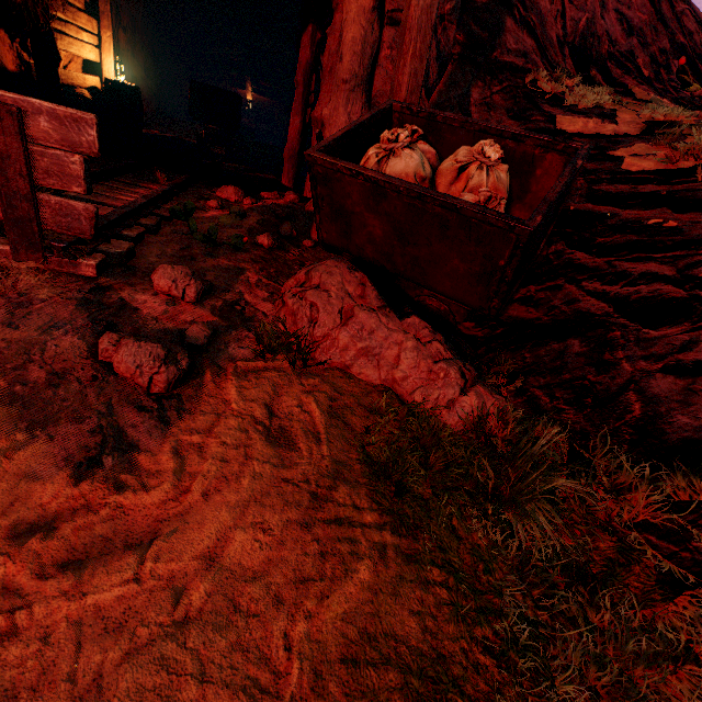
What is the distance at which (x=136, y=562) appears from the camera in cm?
126

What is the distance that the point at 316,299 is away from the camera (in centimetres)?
234

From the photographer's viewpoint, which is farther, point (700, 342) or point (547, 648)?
point (700, 342)

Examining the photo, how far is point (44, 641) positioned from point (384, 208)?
238cm

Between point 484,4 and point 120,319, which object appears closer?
point 120,319

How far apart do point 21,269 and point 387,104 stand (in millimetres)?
2673

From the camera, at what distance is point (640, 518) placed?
1575mm

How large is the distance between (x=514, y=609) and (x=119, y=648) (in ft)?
4.44

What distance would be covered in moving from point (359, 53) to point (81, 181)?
3.18 m

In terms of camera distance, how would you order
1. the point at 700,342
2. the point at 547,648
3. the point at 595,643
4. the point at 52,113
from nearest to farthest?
the point at 547,648 < the point at 595,643 < the point at 52,113 < the point at 700,342

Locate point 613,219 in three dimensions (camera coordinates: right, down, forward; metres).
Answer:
(1.99, -0.99, 2.66)

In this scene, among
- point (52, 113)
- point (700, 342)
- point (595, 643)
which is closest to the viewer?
point (595, 643)

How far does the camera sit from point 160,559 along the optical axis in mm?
1283

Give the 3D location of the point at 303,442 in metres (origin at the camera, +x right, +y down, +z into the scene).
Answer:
(-0.24, 0.46, 1.77)

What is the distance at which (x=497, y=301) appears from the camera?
6.97ft

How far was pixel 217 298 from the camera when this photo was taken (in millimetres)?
2529

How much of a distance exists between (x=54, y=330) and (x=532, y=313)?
9.76 feet

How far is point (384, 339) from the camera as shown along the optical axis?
2.28 meters

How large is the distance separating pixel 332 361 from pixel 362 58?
136 inches

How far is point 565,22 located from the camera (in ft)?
15.6

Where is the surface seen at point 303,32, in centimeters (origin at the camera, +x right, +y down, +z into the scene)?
(-82, -548, 604)

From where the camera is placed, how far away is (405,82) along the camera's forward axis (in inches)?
114

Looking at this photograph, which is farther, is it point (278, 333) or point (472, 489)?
point (278, 333)
